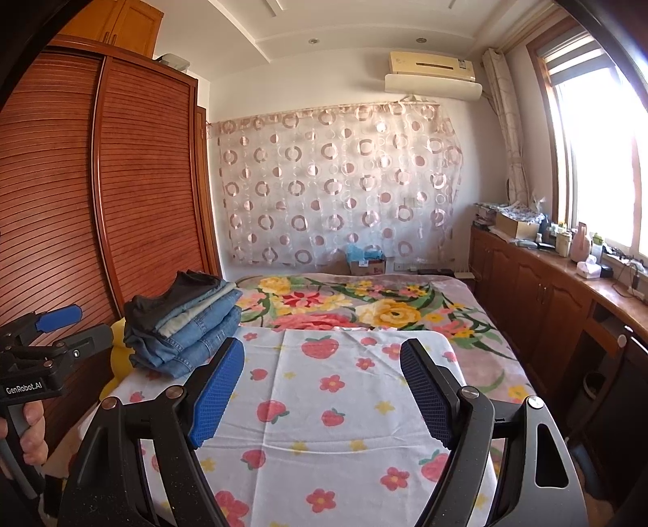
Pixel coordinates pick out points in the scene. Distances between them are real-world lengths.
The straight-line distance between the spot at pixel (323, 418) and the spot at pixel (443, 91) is 95.5 in.
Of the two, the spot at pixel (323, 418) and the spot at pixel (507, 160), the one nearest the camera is the spot at pixel (323, 418).
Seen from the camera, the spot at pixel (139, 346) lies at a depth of 16.8 in.
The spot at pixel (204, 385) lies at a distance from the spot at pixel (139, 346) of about 19.9 in.
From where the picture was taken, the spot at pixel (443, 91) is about 60.8 in away.
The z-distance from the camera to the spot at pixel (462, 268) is 83.2 in.
